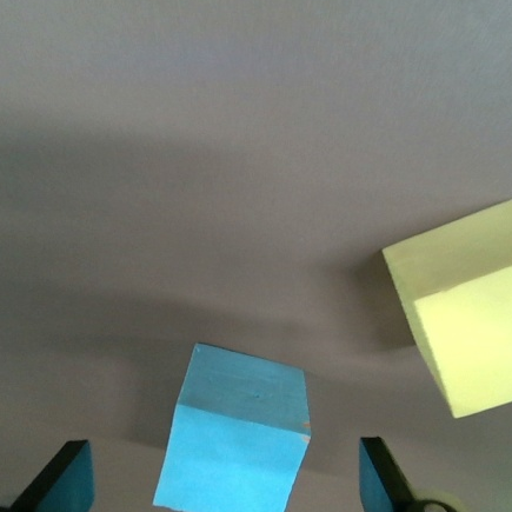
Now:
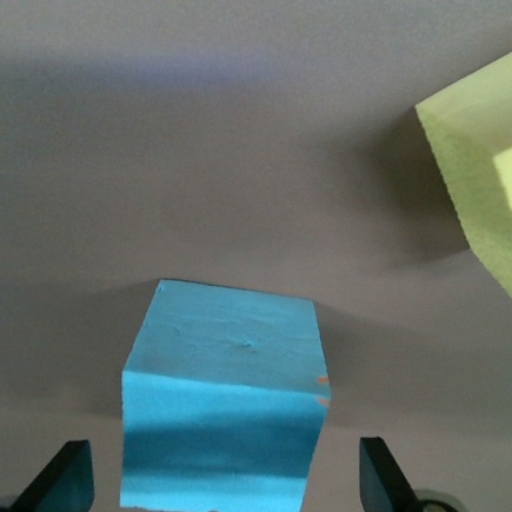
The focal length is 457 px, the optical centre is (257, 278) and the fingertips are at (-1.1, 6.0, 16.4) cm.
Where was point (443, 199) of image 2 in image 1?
[398, 310]
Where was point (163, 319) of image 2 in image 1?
[199, 372]
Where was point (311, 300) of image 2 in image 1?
[302, 370]
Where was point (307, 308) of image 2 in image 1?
[299, 375]
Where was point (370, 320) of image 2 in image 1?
[343, 387]
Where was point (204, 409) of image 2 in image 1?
[225, 437]
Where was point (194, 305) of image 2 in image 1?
[221, 364]
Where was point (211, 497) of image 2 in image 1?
[219, 504]
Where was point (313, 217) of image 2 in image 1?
[309, 312]
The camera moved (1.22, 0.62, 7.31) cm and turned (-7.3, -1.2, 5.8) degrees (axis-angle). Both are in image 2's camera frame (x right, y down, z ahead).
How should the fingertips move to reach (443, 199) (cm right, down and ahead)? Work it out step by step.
In image 1: (398, 310)
Lens distortion: small
Without the rotation = (398, 310) rotated by (7.3, 1.2, -5.8) degrees = (408, 237)
Shift in y = 237 - 199 = 38 px
Pixels from centre = 237 - 278 = -41 px
Depth = (focal length · move down - pixels from centre · move ahead) / shift = (457 · 0.62 - (-41) · 7.31) / 38 = (283.34 - (-299.71)) / 38 = 583.05 / 38 = 15.3 cm
Right of the camera = (x - centre x) · depth / focal length = (443 - 257) · 15.3 / 457 = 6.2 cm
Down from the camera = (y - centre y) · depth / focal length = (199 - 278) · 15.3 / 457 = -2.6 cm
Offset = (right, down, depth) - fingertips = (6.2, -2.6, 15.3) - (-1.1, 6.0, 16.4) = (7.3, -8.6, -1.1) cm
Would closing now pinch that exact spot? no
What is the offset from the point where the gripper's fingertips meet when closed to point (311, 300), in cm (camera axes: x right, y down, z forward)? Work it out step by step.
In image 1: (302, 370)
Lens distortion: small
Without the rotation = (302, 370) rotated by (7.3, 1.2, -5.8) degrees = (317, 305)
Shift in x = 317 - 311 = 6 px, too small to triangulate
Depth ≈ 18.2 cm
Right of the camera = (x - centre x) · depth / focal length = (311 - 257) · 18.2 / 457 = 2.2 cm
Down from the camera = (y - centre y) · depth / focal length = (300 - 278) · 18.2 / 457 = 0.9 cm
Offset = (right, down, depth) - fingertips = (2.2, 0.9, 18.2) - (-1.1, 6.0, 16.4) = (3.3, -5.1, 1.8) cm
Would closing now pinch that exact spot? no
